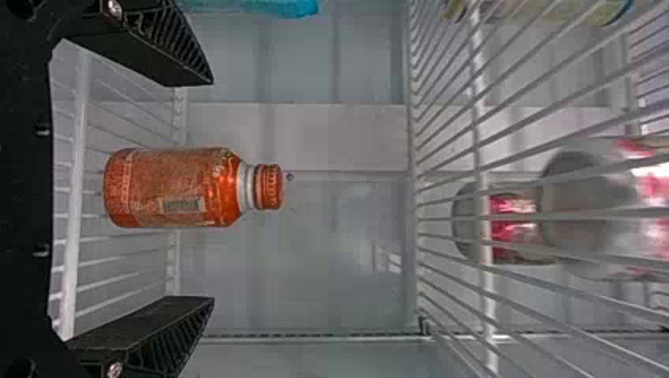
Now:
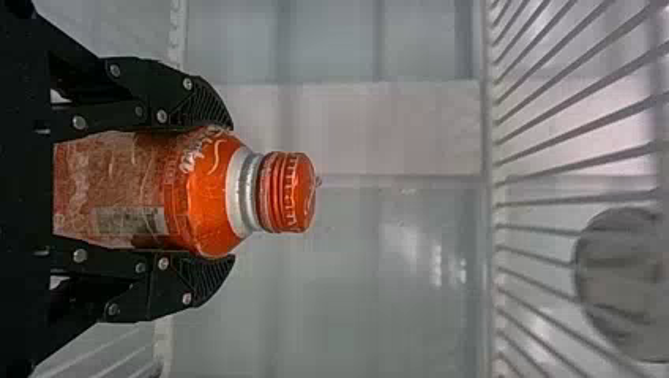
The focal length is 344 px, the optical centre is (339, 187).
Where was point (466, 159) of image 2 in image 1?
[397, 160]
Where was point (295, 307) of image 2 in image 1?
[274, 270]
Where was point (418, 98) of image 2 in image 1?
[364, 116]
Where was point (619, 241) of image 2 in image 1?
[465, 197]
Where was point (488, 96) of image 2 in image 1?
[411, 116]
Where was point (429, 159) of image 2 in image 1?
[372, 159]
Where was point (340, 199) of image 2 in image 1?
[307, 188]
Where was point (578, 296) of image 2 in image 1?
[453, 235]
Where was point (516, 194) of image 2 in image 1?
[431, 183]
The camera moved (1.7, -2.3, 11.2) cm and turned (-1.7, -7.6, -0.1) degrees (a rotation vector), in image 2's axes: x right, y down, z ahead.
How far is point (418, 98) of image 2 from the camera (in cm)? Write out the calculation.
In image 1: (364, 116)
Lens distortion: small
Without the rotation = (364, 116) rotated by (1.7, 7.6, 0.1) degrees = (411, 104)
Disparity in x = 411 - 418 = -7 px, too small to triangulate
Depth by eye ≈ 30.3 cm
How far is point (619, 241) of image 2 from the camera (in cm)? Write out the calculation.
In image 1: (465, 197)
Lens distortion: small
Without the rotation = (465, 197) rotated by (1.7, 7.6, 0.1) degrees = (520, 187)
Disparity in x = 520 - 619 = -99 px
Pixels from centre = 520 - 339 = 181 px
Depth = (focal length · move right - pixels from centre · move ahead) / disparity = (344 · 1.7 - 181 · 11.2) / (-99) = (584.8 - 2027.2) / (-99) = -1442.4 / (-99) = 14.6 cm
